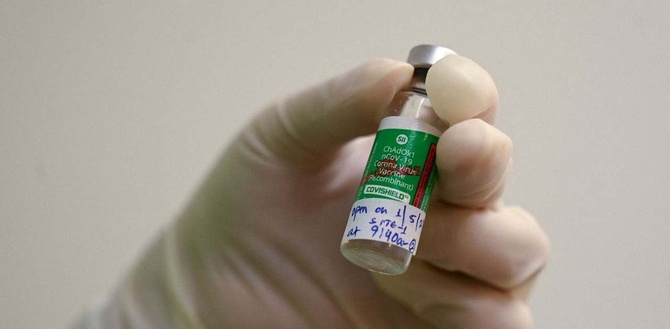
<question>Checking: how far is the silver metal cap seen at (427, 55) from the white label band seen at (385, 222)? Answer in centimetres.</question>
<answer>approximately 5 cm</answer>
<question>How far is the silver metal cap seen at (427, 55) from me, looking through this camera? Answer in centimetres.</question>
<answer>approximately 20 cm</answer>
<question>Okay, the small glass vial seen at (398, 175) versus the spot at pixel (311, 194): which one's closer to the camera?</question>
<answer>the small glass vial seen at (398, 175)</answer>
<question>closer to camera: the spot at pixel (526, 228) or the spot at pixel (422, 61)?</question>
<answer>the spot at pixel (422, 61)</answer>
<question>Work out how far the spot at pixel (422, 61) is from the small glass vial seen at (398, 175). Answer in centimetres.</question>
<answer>approximately 4 cm</answer>
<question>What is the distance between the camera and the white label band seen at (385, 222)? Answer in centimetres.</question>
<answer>approximately 18 cm</answer>
